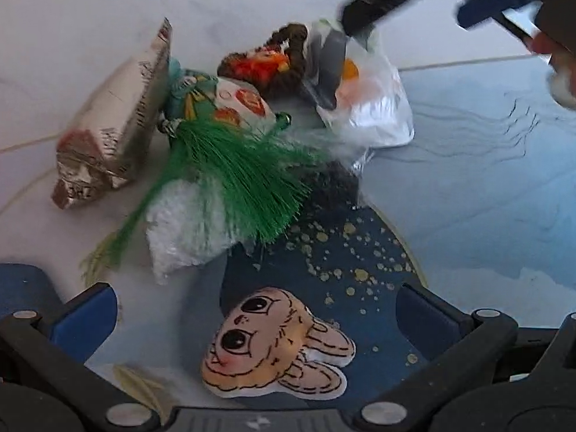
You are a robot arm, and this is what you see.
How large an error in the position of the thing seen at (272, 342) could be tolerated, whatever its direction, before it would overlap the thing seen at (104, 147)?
about 8.2 centimeters
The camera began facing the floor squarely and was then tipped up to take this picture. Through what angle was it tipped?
about 38 deg
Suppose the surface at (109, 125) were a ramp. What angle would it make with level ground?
about 7 deg
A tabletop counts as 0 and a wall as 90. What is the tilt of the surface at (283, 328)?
about 9 deg
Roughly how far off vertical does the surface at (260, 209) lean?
about 55 deg
